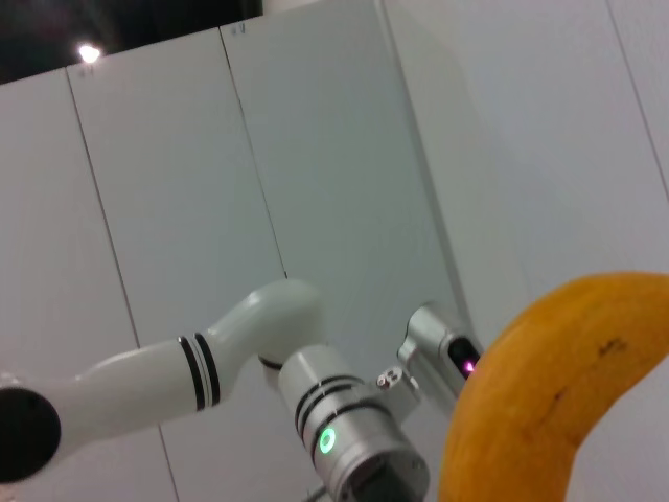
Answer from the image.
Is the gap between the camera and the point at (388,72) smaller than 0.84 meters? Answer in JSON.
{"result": false}
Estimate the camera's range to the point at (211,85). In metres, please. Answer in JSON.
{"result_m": 1.38}
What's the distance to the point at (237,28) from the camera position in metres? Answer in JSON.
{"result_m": 1.36}
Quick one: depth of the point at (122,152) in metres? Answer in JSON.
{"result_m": 1.43}
